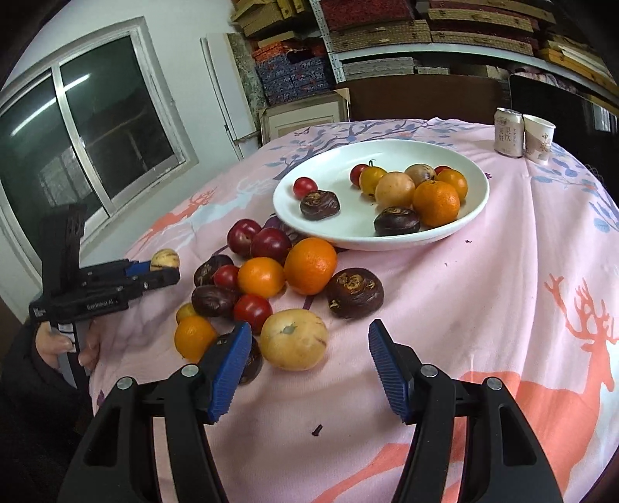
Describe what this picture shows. A black gripper with blue pads faces a table where assorted fruits lie on a pink patterned cloth and on a white plate, while a person at the left holds another gripper-like device.
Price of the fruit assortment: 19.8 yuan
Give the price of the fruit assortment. 19.8 yuan
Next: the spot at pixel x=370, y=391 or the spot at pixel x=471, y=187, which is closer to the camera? The spot at pixel x=370, y=391
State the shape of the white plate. Round, with a raised rim
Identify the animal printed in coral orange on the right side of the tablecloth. It is a deer with antlers.
